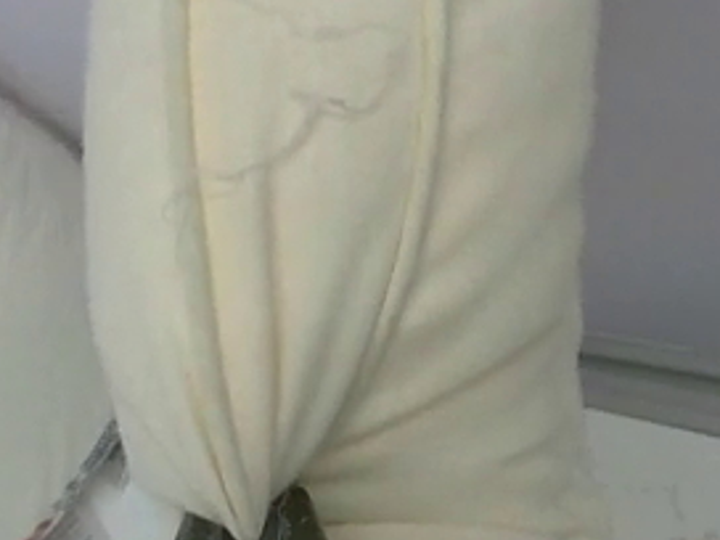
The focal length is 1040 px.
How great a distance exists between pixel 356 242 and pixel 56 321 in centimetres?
39.1

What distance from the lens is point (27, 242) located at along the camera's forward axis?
486 mm

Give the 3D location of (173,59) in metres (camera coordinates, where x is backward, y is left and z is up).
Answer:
(-0.136, 0.024, 0.027)

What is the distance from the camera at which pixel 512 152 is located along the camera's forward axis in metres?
0.148

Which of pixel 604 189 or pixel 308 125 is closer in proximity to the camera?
pixel 308 125

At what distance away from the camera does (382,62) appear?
0.461ft

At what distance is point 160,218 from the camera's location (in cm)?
13.3

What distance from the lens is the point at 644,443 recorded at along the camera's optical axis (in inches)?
17.88

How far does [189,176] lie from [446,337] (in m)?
0.041

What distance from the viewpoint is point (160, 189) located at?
0.133m

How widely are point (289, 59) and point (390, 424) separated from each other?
1.97 inches

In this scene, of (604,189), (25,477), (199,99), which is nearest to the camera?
(199,99)

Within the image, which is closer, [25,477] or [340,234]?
[340,234]

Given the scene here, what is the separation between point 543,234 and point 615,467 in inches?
12.84

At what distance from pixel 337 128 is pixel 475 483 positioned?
52 mm

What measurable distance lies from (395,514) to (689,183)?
0.898 ft

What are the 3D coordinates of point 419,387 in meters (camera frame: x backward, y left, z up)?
(-0.140, -0.008, -0.016)

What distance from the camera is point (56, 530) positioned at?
1.747 feet

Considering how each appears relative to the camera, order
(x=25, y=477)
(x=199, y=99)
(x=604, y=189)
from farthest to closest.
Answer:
1. (x=25, y=477)
2. (x=604, y=189)
3. (x=199, y=99)

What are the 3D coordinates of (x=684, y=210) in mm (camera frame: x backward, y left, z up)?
(-397, -119, 21)

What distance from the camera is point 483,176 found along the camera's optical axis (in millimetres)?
146

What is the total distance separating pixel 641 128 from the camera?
0.363 meters
